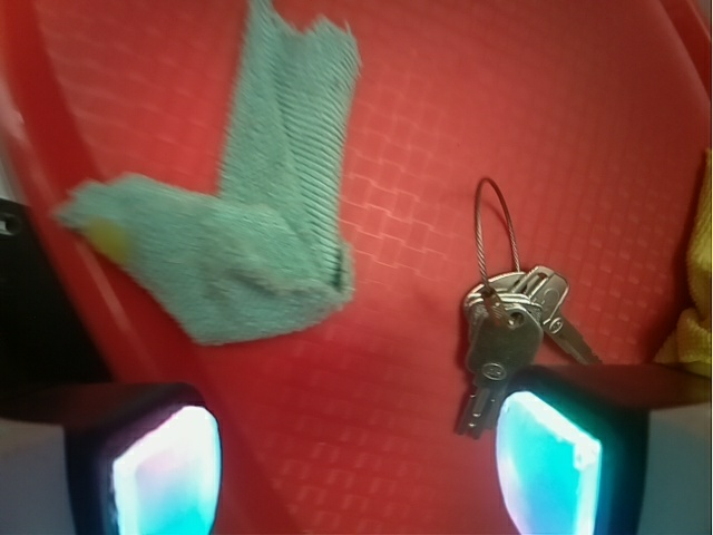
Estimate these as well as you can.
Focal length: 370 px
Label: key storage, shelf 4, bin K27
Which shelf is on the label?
Shelf 4
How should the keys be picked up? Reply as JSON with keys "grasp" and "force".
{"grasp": "pinch the wire loop or the key heads", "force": "firm"}
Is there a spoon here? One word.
No
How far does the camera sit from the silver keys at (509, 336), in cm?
~12.8 centimeters.
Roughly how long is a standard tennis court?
About 24 metres
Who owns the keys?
Can't tell from the photo
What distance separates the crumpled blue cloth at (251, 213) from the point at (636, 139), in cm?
~16.5 centimeters.
